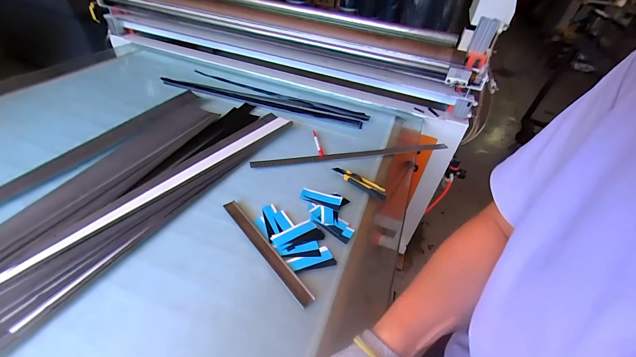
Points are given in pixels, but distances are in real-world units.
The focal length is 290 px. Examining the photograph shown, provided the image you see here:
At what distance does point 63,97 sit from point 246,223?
77.9 cm

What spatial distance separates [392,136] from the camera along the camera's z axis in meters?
1.092

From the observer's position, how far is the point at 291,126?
928 millimetres

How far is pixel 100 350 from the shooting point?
43.0cm

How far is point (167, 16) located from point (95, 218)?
1.126 metres

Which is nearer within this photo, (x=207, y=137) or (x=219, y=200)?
(x=219, y=200)

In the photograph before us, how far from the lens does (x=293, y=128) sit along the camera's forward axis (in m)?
0.923

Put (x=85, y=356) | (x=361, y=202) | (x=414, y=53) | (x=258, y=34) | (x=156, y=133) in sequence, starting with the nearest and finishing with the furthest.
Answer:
(x=85, y=356)
(x=361, y=202)
(x=156, y=133)
(x=414, y=53)
(x=258, y=34)

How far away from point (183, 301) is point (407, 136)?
914mm

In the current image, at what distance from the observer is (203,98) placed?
1057mm

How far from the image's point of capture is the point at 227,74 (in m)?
1.303

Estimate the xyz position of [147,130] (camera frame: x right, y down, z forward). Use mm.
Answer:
(-467, -131, 792)

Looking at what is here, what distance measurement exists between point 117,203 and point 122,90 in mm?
677

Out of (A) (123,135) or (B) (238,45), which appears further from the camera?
(B) (238,45)

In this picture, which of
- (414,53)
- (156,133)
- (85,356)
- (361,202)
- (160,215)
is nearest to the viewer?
(85,356)

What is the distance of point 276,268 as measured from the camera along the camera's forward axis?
550 millimetres

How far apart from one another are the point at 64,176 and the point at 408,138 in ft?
3.404

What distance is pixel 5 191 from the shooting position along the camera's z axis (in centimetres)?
63.7

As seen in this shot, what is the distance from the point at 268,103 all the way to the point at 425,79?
0.571 m

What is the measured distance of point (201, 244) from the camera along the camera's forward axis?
0.582 meters

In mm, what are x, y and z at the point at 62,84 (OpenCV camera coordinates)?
(-845, -313, 960)

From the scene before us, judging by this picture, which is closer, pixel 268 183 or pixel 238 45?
pixel 268 183

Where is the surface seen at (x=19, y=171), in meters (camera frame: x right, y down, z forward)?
(-0.716, -0.016, 0.696)
